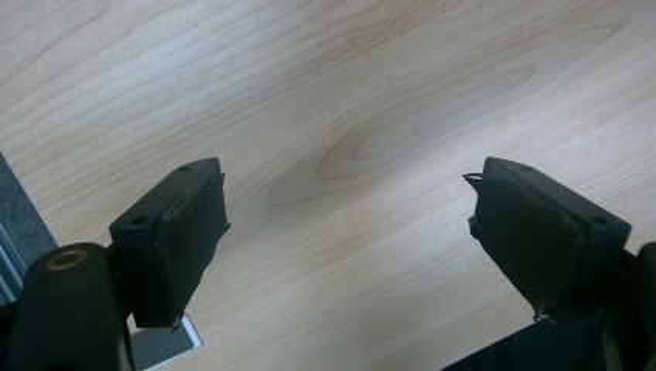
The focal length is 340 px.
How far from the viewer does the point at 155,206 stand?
0.255 feet

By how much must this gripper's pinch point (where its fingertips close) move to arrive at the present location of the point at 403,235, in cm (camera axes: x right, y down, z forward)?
(3.1, 2.1, 7.0)

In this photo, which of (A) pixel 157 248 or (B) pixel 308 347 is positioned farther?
(B) pixel 308 347

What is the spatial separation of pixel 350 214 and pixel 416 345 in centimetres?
8.4

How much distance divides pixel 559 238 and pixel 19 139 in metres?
0.245

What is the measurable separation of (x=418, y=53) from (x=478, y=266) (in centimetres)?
12.0

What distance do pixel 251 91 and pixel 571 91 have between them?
0.169 m

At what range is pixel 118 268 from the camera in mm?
73

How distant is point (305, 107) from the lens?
177 millimetres

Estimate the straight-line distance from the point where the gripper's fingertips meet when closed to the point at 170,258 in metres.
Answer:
0.060

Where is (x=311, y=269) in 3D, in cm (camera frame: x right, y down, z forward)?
(-0.8, 4.7, 18.4)

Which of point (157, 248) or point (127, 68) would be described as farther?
point (127, 68)

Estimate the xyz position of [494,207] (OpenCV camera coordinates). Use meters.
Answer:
(0.049, 0.007, 0.098)

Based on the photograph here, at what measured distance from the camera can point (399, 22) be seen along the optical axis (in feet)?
0.567

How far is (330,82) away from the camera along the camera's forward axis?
17.6cm

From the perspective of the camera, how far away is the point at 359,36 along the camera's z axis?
0.570ft

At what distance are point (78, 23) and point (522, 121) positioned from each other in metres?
0.240

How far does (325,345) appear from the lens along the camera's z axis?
18.8 cm

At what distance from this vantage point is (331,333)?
0.187 metres

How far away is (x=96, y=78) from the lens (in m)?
0.177

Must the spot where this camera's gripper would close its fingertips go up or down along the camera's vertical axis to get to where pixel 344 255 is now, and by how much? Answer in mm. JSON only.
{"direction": "down", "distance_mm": 32}

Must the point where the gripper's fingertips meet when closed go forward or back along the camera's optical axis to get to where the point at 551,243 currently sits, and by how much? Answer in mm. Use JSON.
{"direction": "back", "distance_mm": 37}

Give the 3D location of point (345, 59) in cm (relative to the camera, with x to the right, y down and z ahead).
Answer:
(1.0, -6.6, 17.5)

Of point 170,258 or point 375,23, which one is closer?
point 170,258

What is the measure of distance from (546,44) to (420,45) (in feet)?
0.217
